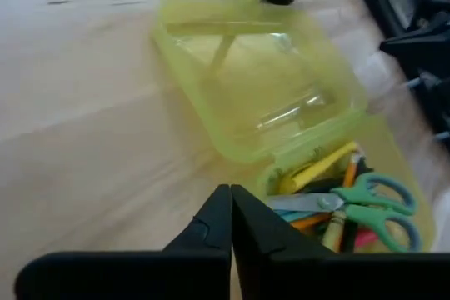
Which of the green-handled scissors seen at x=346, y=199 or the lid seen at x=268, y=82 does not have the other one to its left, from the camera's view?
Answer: the lid
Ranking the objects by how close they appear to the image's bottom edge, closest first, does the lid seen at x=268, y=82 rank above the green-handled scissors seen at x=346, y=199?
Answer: no
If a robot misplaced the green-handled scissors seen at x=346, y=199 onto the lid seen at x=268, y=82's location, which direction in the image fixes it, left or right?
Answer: right
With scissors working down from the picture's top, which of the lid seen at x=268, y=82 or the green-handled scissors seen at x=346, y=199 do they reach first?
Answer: the lid
